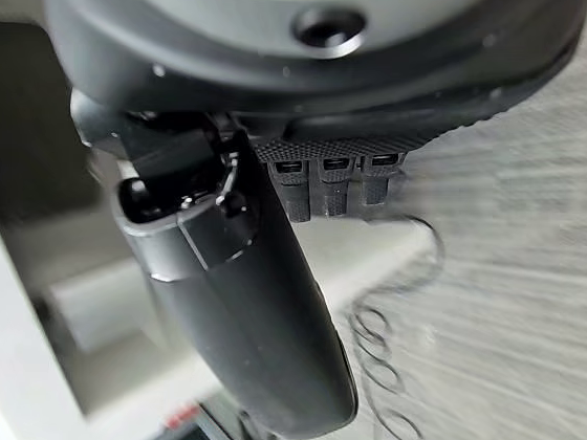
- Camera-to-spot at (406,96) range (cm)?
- around 5.6cm
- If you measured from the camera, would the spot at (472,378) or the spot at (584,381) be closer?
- the spot at (584,381)
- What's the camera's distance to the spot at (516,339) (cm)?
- around 64.6cm
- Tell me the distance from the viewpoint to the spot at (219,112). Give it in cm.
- around 6.3cm
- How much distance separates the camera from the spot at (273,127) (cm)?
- around 6.9cm
